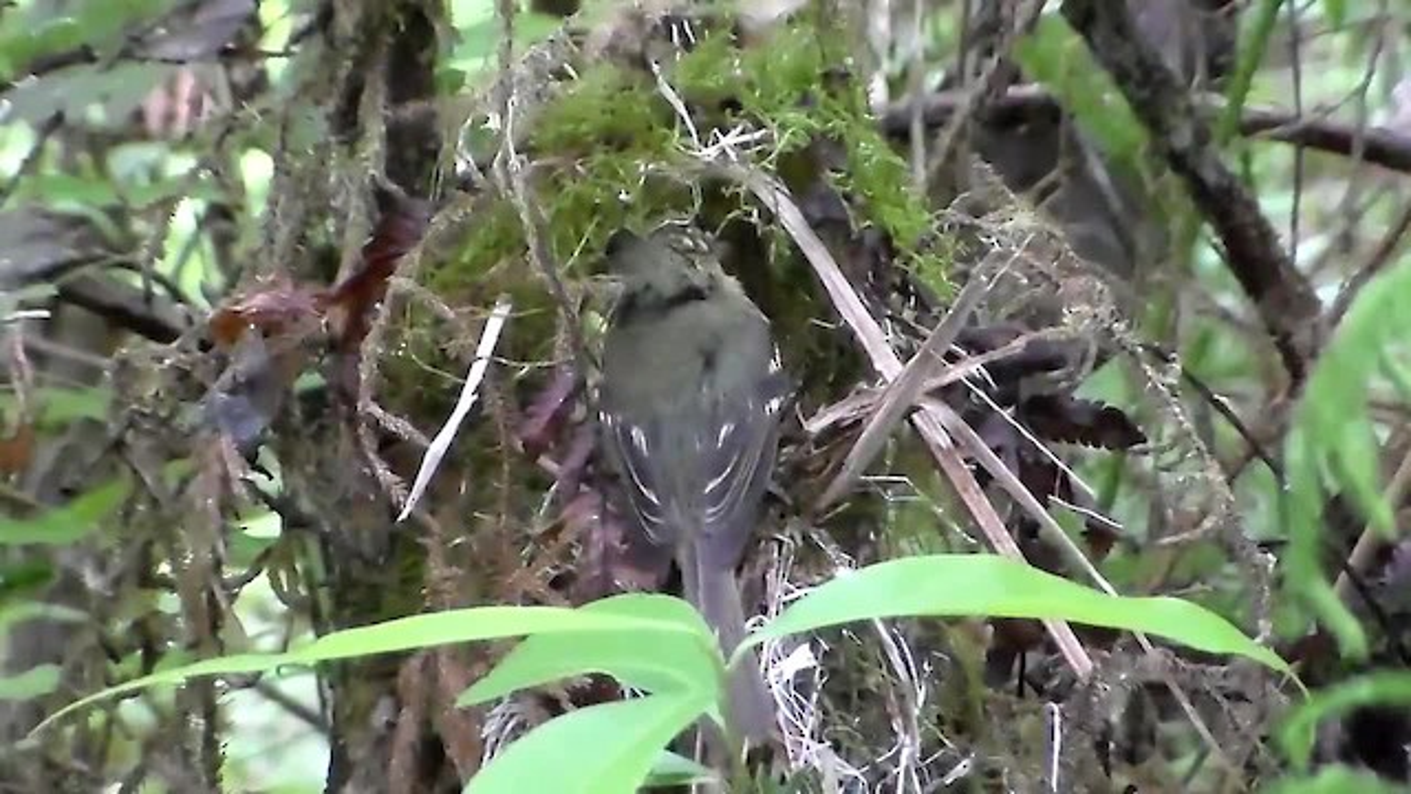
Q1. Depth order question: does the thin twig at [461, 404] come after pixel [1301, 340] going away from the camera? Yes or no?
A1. No

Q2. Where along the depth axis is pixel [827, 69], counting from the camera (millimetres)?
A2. Approximately 709 mm

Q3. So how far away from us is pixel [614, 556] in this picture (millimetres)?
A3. Approximately 642 mm

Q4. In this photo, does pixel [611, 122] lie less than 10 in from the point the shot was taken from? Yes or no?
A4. No

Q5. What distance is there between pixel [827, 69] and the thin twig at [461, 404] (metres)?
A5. Approximately 0.137 m

